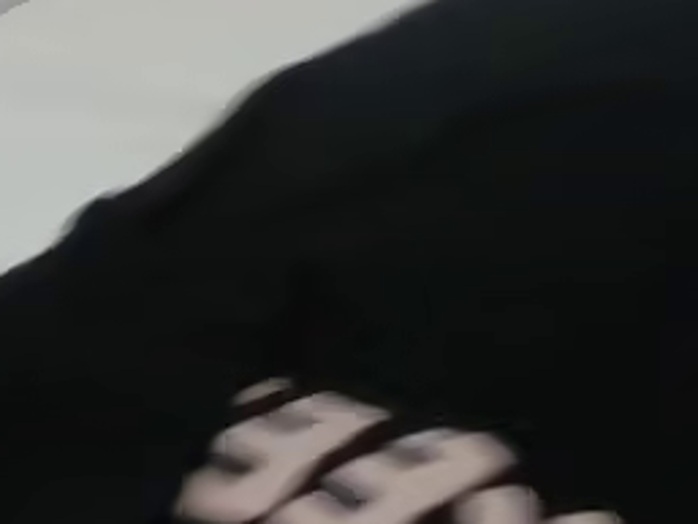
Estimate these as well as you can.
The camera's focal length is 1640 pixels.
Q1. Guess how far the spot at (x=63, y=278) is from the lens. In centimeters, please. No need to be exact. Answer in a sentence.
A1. Seen from the camera, the spot at (x=63, y=278) lies at a depth of 56 cm.

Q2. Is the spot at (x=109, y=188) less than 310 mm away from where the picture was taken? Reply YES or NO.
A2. NO

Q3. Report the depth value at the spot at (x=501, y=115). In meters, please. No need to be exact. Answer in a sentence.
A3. In this image, the depth of the spot at (x=501, y=115) is roughly 0.61 m.

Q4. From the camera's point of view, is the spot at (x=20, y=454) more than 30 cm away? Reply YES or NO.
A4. YES

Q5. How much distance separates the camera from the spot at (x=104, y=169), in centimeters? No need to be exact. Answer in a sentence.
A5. The spot at (x=104, y=169) is at a depth of 66 cm.

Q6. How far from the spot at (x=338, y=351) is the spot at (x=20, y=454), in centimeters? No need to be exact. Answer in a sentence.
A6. From the spot at (x=20, y=454) to the spot at (x=338, y=351) it is 9 cm.

